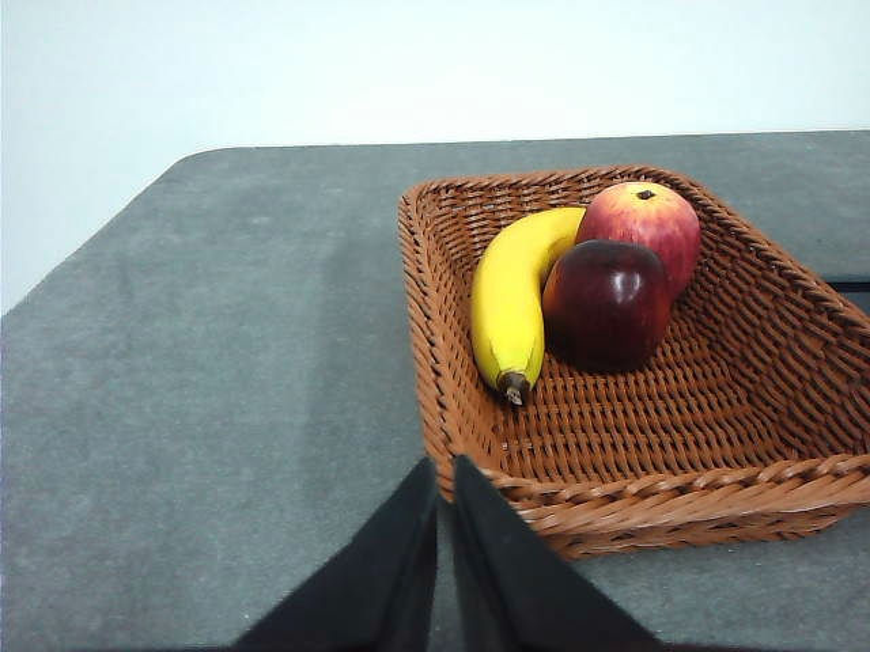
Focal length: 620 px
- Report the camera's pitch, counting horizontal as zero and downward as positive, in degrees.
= 33
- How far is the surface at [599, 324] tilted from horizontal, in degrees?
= 80
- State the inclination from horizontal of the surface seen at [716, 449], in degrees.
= 2
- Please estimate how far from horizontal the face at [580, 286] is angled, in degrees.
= 54
